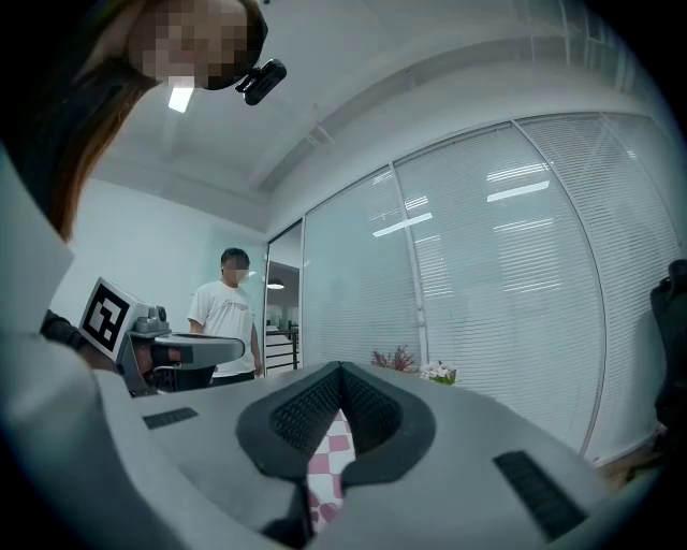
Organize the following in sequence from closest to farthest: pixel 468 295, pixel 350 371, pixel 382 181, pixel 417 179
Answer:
pixel 350 371 < pixel 468 295 < pixel 417 179 < pixel 382 181

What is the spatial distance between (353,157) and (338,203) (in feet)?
1.902

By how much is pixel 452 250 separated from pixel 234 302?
140.9cm

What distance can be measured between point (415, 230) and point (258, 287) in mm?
2021

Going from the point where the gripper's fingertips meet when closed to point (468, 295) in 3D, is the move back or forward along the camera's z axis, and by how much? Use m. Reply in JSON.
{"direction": "forward", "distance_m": 0.626}

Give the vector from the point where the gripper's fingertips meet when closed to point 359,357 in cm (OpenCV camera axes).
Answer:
(11.6, 48.5, 96.8)

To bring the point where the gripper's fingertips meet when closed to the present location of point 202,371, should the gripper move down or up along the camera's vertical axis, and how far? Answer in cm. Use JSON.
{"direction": "down", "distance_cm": 5.7}

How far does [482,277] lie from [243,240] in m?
2.579

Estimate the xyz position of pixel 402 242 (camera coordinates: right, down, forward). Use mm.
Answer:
(391, -255, 1034)

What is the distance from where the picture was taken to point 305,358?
1387 mm

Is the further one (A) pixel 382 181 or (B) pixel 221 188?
(B) pixel 221 188

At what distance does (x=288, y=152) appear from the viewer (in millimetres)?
1838

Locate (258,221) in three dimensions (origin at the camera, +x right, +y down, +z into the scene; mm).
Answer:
(-1363, -938, 2340)

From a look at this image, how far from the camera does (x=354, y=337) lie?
112.5cm

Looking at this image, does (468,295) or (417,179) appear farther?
(417,179)

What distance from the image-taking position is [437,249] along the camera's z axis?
0.876m

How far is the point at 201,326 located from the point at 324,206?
148.8 centimetres

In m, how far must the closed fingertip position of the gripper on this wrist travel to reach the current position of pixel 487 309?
0.928

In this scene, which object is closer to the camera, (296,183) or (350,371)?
(350,371)

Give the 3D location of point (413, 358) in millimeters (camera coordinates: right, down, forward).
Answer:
(411, 455, 854)

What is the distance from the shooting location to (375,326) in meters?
1.046

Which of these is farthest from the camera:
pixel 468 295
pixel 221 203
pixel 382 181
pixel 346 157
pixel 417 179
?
pixel 221 203

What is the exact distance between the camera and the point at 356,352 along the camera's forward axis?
109.0cm

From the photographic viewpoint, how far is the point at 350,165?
1480mm

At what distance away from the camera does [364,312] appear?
1.117 metres

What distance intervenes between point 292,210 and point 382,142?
1343 mm

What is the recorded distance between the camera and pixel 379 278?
42.99 inches
